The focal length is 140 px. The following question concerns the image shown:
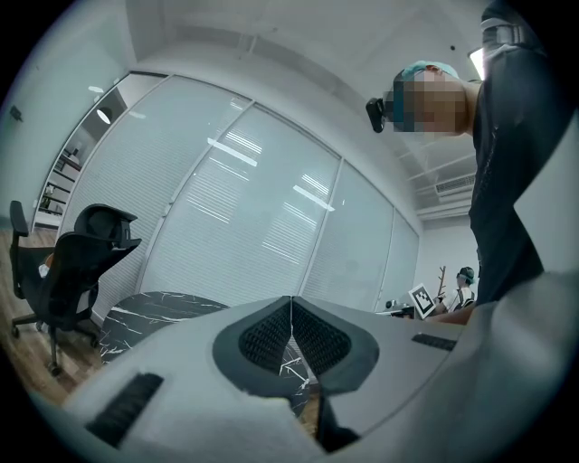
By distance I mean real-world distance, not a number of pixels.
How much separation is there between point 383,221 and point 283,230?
50.30 inches

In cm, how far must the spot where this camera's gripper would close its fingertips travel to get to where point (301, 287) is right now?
95.5

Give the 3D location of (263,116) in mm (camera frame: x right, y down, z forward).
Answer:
(-244, -1060, 1035)

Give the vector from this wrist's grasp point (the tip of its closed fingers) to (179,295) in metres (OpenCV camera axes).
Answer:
(-0.611, 0.301, 0.475)

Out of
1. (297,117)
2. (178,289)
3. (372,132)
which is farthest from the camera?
(372,132)

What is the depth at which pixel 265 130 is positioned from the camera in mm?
1024

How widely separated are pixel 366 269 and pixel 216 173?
1.590 meters

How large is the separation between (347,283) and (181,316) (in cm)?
124.2

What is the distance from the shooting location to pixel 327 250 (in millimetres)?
1114

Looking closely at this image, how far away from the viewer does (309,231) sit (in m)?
1.070

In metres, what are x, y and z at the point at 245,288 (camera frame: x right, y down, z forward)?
(-0.294, 0.381, 0.840)

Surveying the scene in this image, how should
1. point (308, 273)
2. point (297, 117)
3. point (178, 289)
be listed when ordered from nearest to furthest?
point (178, 289) → point (308, 273) → point (297, 117)

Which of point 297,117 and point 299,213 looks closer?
point 299,213

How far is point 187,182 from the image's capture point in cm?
76.3

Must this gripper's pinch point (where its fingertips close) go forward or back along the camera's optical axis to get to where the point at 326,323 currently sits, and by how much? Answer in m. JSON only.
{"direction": "back", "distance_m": 0.041}

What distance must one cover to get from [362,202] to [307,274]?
0.976 meters

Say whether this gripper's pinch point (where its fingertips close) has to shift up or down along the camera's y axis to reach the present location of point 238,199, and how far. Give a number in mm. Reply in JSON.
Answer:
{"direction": "up", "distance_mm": 267}

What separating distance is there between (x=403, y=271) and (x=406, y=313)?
79.64 inches

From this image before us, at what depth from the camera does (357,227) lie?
1283mm

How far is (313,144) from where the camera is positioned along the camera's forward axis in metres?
1.203

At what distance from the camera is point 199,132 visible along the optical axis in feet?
2.626

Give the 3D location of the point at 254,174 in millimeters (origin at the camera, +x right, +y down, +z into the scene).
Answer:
(-262, -411, 950)

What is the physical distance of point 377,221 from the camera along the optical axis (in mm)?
1431

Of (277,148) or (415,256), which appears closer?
(277,148)

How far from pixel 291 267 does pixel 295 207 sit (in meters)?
0.454

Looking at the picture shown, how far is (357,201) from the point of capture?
52.39 inches
